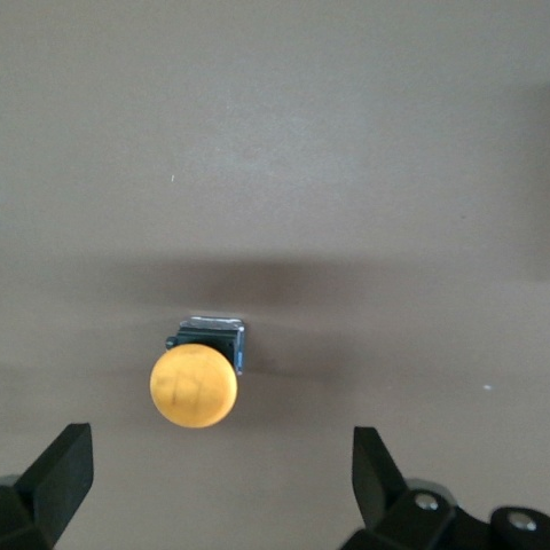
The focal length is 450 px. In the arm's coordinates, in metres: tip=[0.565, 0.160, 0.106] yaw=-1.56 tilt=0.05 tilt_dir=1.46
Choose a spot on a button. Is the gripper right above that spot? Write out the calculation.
Button: at (194, 386)
Spot straight below the gripper: (235, 399)
Offset right in the image ≈ -0.019 m
Offset up in the image ≈ 0.006 m
Image right, in the arm's axes = (cos(yaw), sin(yaw)) = (cos(-1.56), sin(-1.56)) = (0.011, -1.000)
Image up, in the arm's axes = (-sin(yaw), cos(yaw)) = (1.000, 0.011)
Move = offset right × image right + offset up × image up = -0.019 × (0.011, -1.000) + 0.006 × (1.000, 0.011) = (0.006, 0.019) m
Target = tip + move = (0.565, 0.160) + (0.006, 0.019) = (0.571, 0.179) m
Distance to move = √(0.006² + 0.019²) = 0.01992 m
Lined up (within 0.02 m)? 0.01992 < 0.02, so yes
